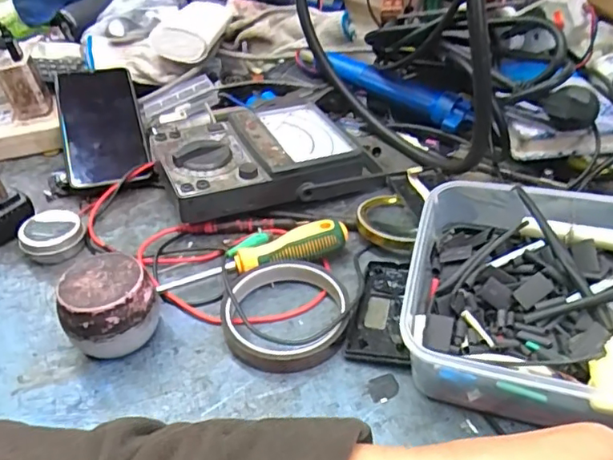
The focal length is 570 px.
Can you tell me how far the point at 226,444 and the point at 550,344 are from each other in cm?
18.9

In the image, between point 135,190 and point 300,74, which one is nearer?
point 135,190

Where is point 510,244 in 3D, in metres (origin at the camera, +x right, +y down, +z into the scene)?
(0.132, 0.010, 0.369)

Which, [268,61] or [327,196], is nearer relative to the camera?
[327,196]

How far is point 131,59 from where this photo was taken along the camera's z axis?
65.7 cm

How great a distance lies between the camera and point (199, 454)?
224 millimetres

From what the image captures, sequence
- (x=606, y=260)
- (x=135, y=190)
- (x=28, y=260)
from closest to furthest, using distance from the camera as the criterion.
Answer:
(x=606, y=260) → (x=28, y=260) → (x=135, y=190)

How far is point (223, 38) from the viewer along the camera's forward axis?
72.1cm

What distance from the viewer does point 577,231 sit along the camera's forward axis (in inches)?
13.69

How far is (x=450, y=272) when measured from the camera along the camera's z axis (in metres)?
0.36

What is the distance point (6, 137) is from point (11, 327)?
256mm

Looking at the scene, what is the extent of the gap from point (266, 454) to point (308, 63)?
1.689 ft

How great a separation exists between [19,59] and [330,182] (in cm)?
33.7

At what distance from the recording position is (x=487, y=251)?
1.189 ft

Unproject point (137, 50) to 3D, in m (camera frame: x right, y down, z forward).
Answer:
(-0.195, -0.208, 0.660)

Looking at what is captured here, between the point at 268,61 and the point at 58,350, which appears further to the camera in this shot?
the point at 268,61

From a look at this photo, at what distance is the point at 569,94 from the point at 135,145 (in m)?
0.39

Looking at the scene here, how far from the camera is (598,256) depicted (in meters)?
0.34

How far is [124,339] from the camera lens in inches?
14.68

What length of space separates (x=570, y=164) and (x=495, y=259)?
7.74 inches

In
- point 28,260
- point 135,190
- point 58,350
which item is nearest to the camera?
point 58,350

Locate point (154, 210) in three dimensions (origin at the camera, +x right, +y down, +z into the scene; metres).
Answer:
(-0.140, -0.018, 0.527)

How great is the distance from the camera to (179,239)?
18.99 inches
